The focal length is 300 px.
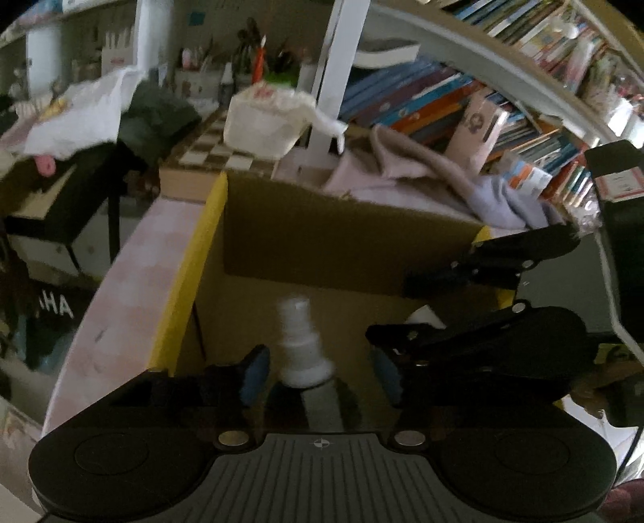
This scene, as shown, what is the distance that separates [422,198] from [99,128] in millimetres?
552

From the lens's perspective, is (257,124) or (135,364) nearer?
(135,364)

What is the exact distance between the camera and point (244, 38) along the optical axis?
1.700 ft

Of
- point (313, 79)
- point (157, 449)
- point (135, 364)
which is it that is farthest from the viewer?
point (313, 79)

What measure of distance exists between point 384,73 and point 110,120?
0.50m

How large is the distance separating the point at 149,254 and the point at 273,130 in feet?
0.68

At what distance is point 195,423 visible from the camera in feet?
0.21

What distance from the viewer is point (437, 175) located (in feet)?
1.55

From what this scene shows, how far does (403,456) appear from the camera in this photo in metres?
0.05

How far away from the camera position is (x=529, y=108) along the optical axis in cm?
56.5

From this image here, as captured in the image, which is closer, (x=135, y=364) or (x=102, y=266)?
(x=135, y=364)

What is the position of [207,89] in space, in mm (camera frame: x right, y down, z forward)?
(-261, -425, 542)

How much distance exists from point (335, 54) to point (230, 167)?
26.6cm

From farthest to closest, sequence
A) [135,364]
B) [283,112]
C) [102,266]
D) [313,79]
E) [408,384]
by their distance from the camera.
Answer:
[102,266], [313,79], [283,112], [135,364], [408,384]

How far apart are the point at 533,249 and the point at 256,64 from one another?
1.667 ft

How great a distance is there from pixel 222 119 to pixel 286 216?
1.064ft

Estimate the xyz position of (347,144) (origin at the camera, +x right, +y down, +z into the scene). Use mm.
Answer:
(44, -238, 496)

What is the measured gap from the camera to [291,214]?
0.24 m

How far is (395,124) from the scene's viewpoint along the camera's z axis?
1.817 feet

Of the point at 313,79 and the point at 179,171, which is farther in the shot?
the point at 313,79

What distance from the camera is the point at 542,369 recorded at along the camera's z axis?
0.307 ft

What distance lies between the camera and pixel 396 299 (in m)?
0.33

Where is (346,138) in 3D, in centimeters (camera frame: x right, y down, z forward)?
(4.4, -26.0, 51.6)
